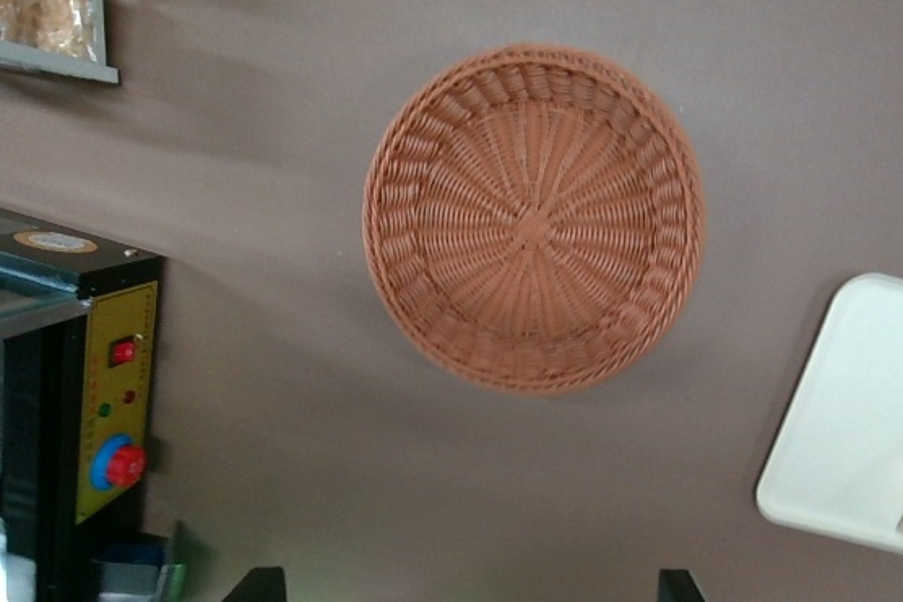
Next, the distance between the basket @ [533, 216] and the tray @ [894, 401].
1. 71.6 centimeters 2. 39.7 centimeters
2.
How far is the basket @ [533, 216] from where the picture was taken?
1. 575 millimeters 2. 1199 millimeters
1.
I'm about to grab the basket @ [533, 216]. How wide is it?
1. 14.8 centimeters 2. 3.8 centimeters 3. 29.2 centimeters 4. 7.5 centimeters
3.
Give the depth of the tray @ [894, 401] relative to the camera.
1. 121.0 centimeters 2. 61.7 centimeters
2.
